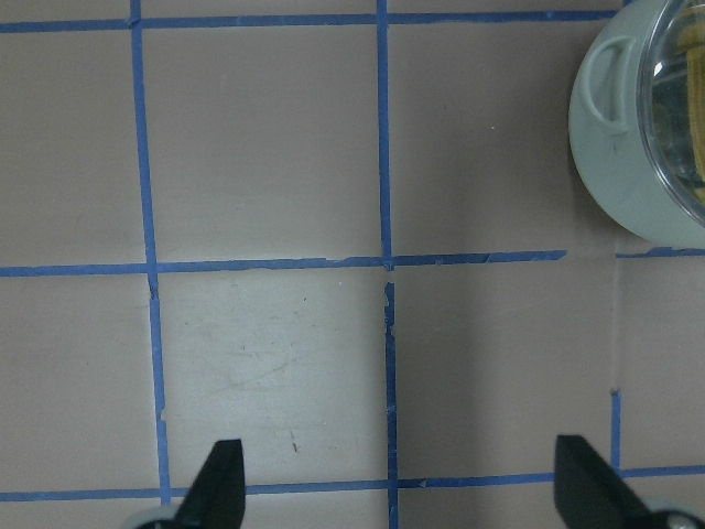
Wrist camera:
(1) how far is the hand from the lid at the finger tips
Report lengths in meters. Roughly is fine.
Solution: 0.37 m.
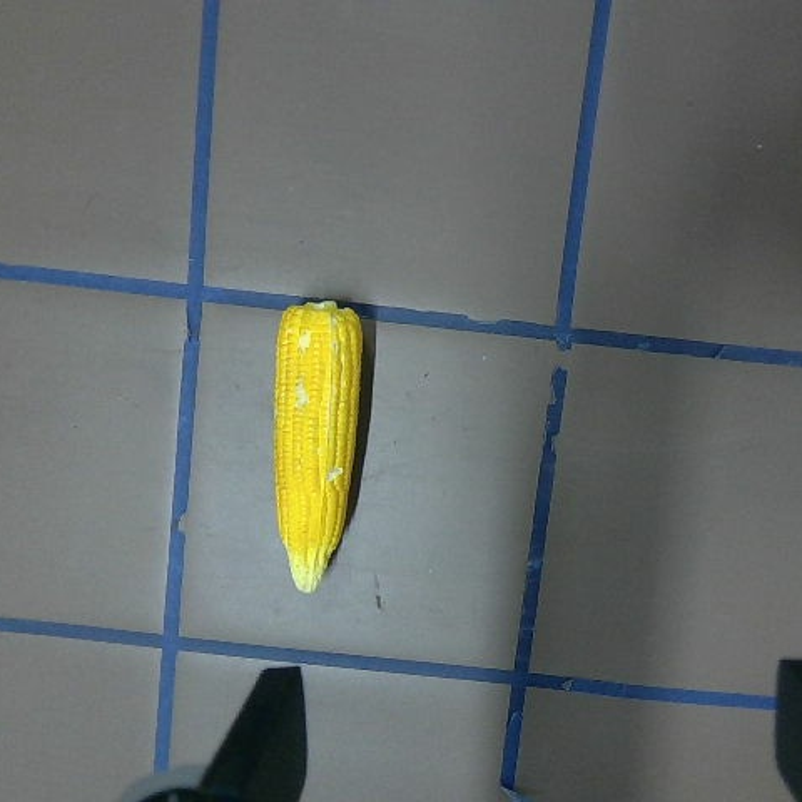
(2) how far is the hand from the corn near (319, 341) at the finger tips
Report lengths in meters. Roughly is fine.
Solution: 0.33 m.
